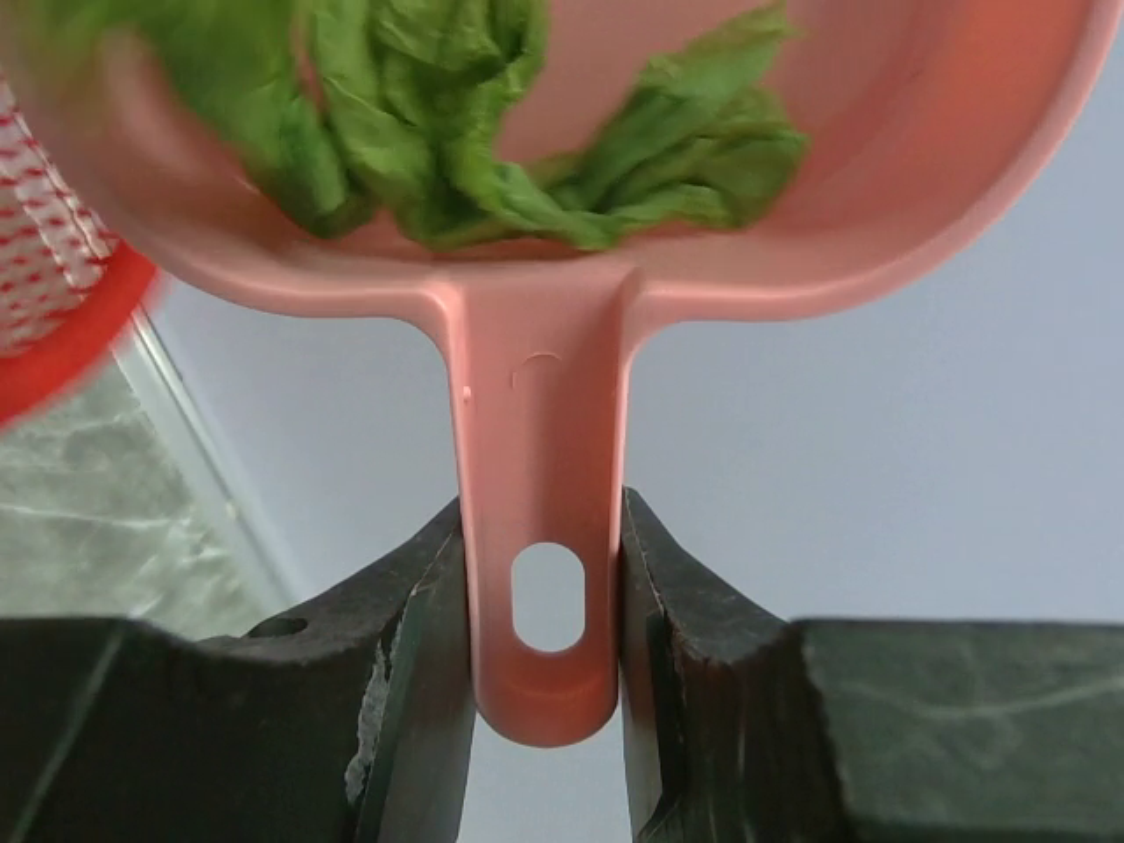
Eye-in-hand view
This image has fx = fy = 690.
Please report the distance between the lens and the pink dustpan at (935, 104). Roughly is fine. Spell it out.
Eleven centimetres
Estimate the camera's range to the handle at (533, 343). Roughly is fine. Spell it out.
Eleven centimetres
